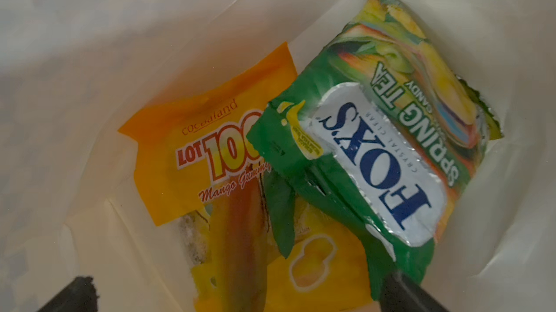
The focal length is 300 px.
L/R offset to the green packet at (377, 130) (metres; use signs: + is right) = 0.074
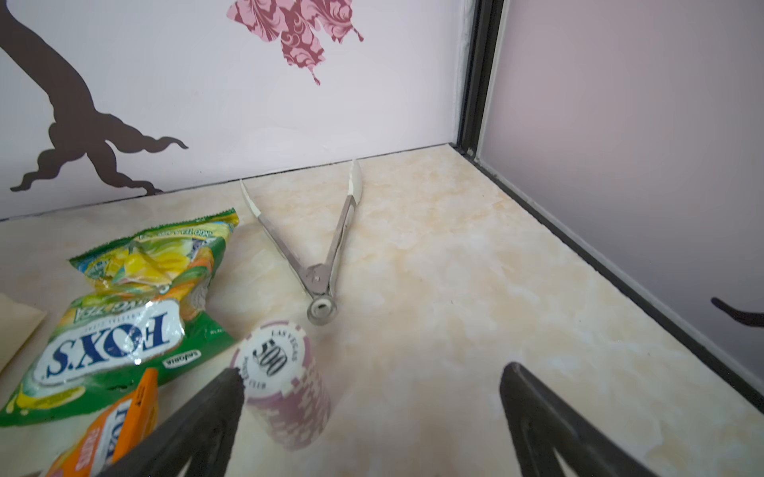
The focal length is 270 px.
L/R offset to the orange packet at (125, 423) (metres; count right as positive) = -0.137
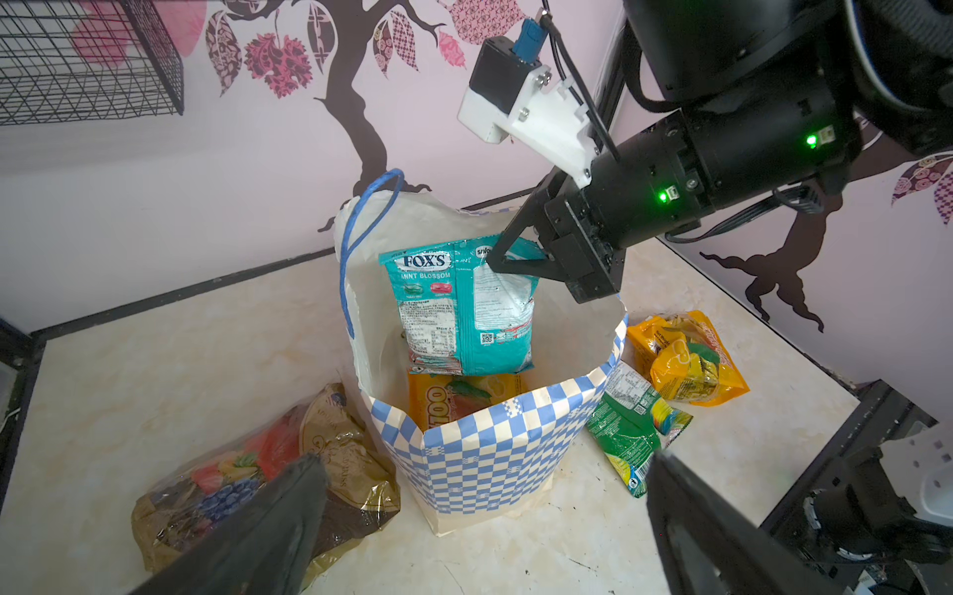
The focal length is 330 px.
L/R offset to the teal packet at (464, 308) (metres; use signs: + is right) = -0.014
